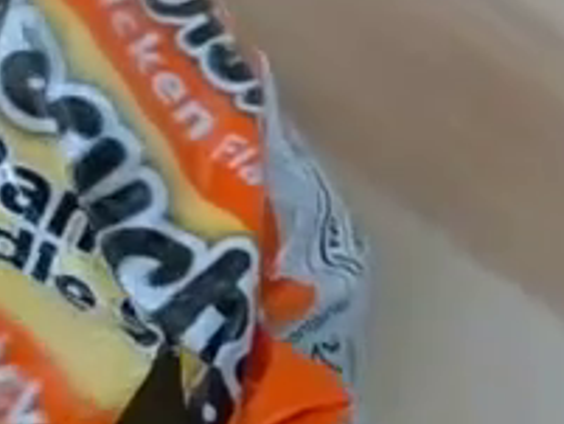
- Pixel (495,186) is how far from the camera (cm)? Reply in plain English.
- 15.4 centimeters or so.
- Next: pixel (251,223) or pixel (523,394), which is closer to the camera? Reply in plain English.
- Pixel (251,223).
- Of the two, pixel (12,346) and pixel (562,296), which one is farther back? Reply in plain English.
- Pixel (562,296).
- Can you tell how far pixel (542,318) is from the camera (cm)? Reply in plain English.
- Its depth is about 15.7 centimeters.
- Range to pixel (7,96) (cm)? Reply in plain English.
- Maybe 9.9 centimeters.
